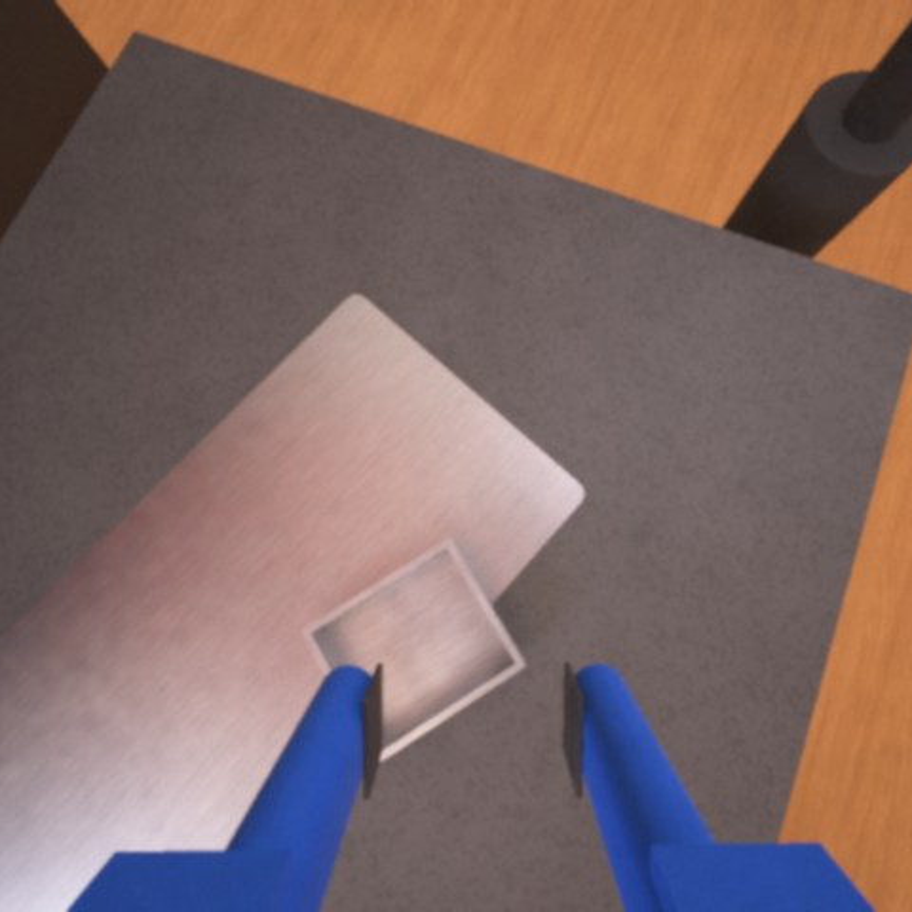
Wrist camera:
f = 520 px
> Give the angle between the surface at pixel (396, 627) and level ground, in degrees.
0
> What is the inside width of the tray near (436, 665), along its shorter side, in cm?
8.0
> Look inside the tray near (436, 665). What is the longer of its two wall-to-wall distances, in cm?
9.6
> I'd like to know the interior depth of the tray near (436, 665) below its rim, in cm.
2.3
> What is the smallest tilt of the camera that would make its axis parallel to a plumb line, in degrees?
12
